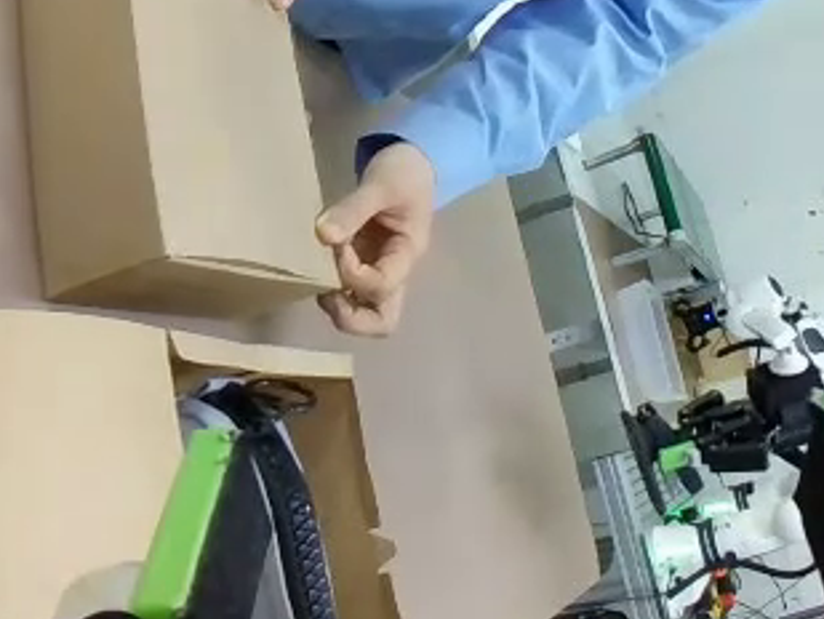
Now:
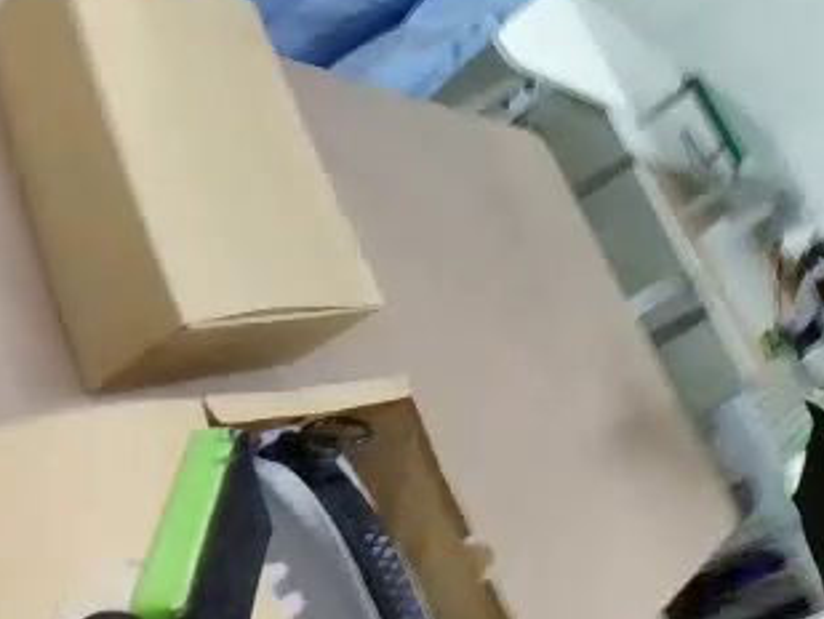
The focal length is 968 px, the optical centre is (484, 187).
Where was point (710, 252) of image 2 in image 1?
[623, 309]
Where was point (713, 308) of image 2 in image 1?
[616, 362]
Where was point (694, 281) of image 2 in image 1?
[605, 332]
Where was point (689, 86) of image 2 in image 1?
[639, 143]
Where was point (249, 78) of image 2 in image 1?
[264, 31]
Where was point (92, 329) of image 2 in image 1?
[64, 238]
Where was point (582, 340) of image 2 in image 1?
[500, 362]
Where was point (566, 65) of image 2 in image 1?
hidden
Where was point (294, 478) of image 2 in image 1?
[235, 430]
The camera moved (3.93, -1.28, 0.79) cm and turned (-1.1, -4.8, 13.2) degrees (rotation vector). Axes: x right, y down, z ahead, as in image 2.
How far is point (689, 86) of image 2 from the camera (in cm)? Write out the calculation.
In image 1: (639, 143)
Lens distortion: small
Corrected for the turn = (639, 143) rotated by (1.1, 4.8, -13.2) degrees = (706, 79)
Parallax in x = 706 - 689 = 17 px
Pixels from centre = 706 - 484 = 222 px
Depth = (focal length · move right - pixels from centre · move ahead) / parallax = (968 · 3.93 - 222 · 0.79) / 17 = (3804.24 - 175.38) / 17 = 3628.86 / 17 = 213.5 cm
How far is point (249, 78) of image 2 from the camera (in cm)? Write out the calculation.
In image 1: (264, 31)
Lens distortion: small
Corrected for the turn = (264, 31) rotated by (1.1, 4.8, -13.2) degrees = (315, 59)
Parallax in x = 315 - 249 = 66 px
Pixels from centre = 315 - 484 = -169 px
Depth = (focal length · move right - pixels from centre · move ahead) / parallax = (968 · 3.93 - (-169) · 0.79) / 66 = (3804.24 - (-133.51)) / 66 = 3937.75 / 66 = 59.7 cm
